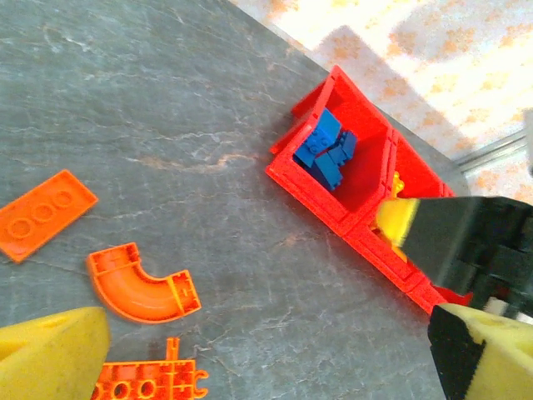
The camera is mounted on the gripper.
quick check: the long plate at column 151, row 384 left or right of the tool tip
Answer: left
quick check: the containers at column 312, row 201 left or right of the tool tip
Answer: right
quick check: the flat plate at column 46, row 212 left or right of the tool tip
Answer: left
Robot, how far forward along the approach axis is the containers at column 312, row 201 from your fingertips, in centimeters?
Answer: around 25.2 centimeters
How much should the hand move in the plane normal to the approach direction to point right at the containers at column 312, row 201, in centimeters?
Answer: right 5.0 centimeters / down 8.4 centimeters
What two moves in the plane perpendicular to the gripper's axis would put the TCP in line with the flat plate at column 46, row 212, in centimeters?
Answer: left 15.0 centimeters / down 3.1 centimeters
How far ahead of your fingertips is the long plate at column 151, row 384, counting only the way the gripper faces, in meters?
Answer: around 0.066 meters
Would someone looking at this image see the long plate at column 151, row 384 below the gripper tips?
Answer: yes
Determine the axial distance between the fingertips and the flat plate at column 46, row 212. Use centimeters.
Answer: around 12.3 centimeters
